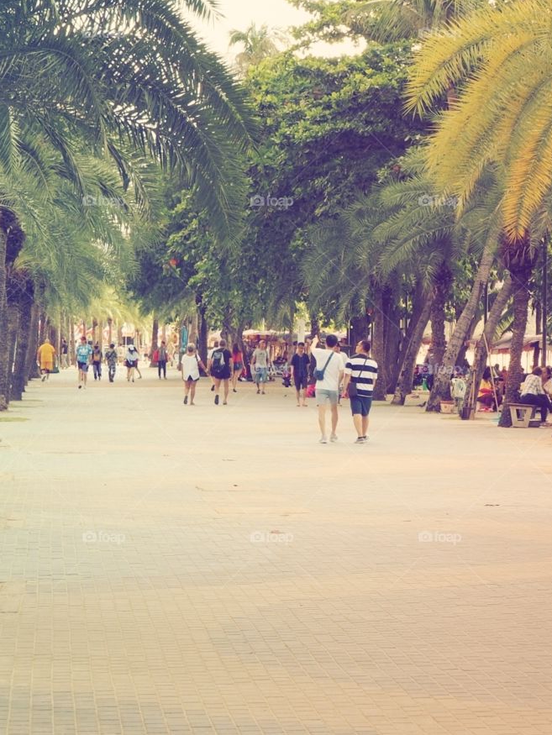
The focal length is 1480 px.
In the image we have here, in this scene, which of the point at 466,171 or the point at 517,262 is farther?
the point at 517,262

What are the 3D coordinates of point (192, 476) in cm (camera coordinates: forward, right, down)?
(1784, -100, 131)

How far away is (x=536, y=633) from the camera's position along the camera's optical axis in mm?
8425

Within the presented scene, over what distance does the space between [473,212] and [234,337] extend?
1130 inches

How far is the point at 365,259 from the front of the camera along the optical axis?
36686 mm

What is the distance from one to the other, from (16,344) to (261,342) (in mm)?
32537

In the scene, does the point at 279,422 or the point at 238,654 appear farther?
the point at 279,422

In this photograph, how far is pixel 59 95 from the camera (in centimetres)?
1280

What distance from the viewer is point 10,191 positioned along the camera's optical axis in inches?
913

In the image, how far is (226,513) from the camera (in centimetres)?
1405

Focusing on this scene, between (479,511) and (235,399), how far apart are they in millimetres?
28893

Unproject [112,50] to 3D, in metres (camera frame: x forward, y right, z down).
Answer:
(13.01, -1.45, -2.80)

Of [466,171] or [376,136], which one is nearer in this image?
[466,171]

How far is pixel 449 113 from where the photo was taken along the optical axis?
20122 mm

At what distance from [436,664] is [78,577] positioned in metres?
3.42

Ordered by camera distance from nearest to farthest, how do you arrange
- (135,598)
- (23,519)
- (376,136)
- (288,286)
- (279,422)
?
(135,598) → (23,519) → (279,422) → (376,136) → (288,286)

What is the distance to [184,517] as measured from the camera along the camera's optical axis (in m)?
13.8

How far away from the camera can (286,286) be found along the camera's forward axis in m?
42.2

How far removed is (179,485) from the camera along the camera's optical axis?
16772 mm

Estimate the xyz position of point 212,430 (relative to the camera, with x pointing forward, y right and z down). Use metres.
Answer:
(27.24, -1.16, 1.15)

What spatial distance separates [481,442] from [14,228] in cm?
1001

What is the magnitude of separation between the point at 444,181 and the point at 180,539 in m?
9.31

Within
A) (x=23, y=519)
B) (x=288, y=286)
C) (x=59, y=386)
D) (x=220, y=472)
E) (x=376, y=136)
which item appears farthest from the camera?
(x=59, y=386)
